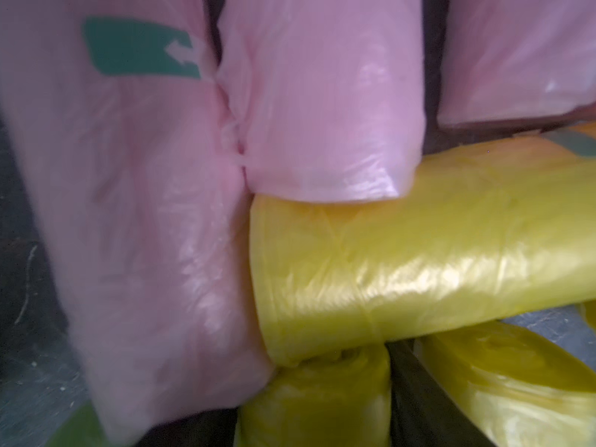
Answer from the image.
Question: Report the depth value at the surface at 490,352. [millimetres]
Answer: 80 mm.

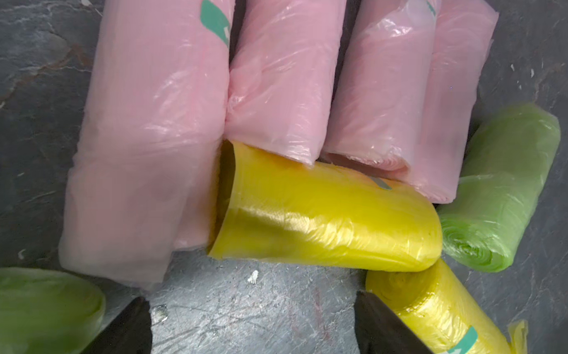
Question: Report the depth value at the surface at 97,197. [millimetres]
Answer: 82 mm.

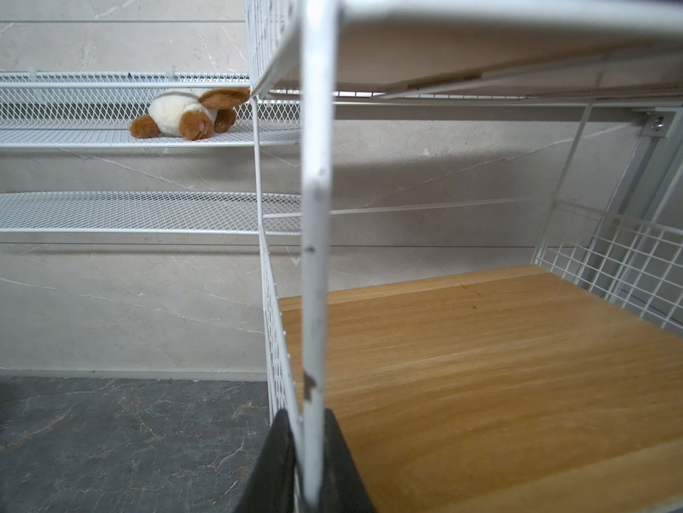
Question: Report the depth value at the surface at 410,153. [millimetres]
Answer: 384 mm.

